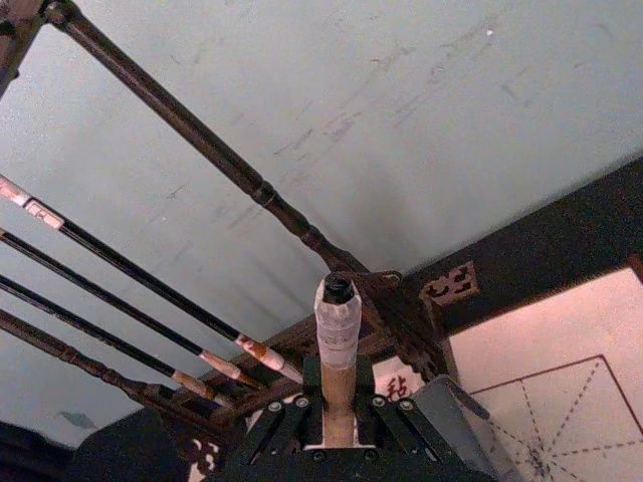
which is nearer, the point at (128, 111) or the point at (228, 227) point at (128, 111)
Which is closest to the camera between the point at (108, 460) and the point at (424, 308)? point at (424, 308)
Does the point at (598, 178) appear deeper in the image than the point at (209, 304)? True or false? False.
